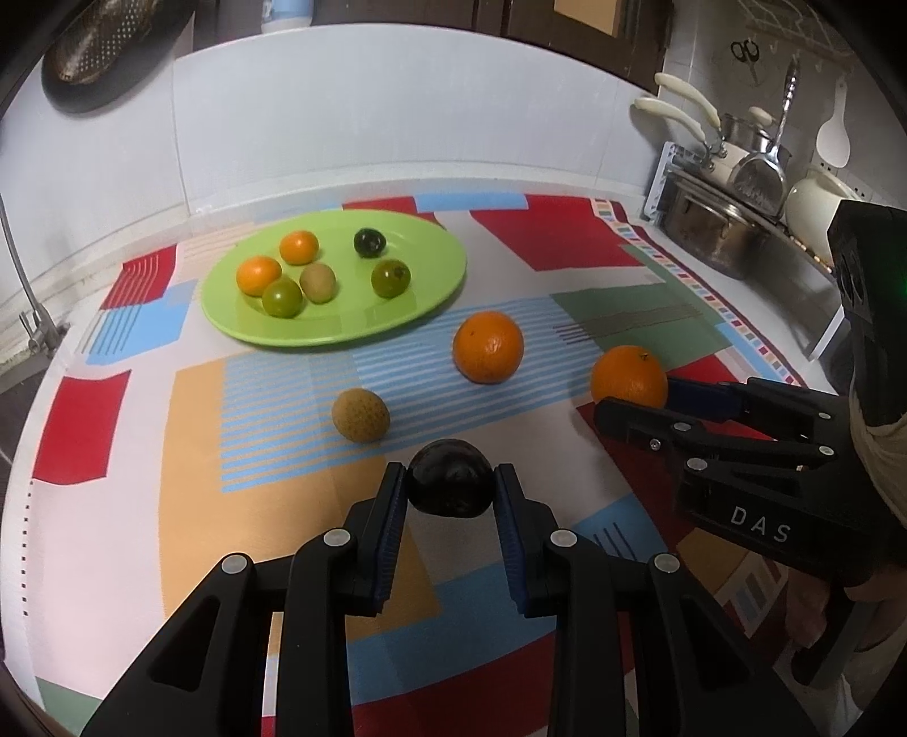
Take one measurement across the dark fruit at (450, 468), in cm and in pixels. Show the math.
True size: about 2.6 cm
Opposite edges: (446, 516), (453, 439)
Apparent size = sqrt((453 - 446)^2 + (516 - 439)^2) = 77 px
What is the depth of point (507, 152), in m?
0.39
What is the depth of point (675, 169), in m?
0.41
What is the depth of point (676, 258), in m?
0.41
